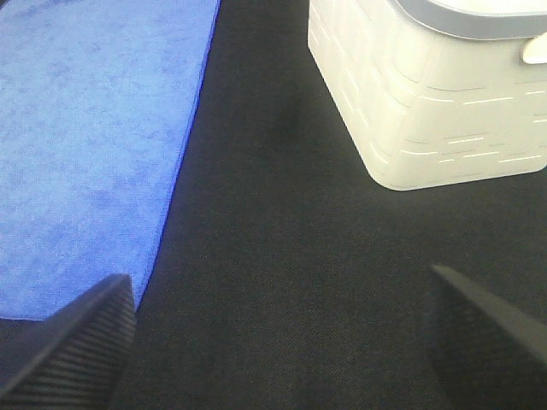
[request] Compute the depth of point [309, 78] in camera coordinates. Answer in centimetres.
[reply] 55.7 cm.
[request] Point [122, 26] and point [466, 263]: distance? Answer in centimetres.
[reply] 54.6 cm.
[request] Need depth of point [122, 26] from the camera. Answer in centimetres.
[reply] 62.2 cm.
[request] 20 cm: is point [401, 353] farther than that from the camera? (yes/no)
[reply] Yes.
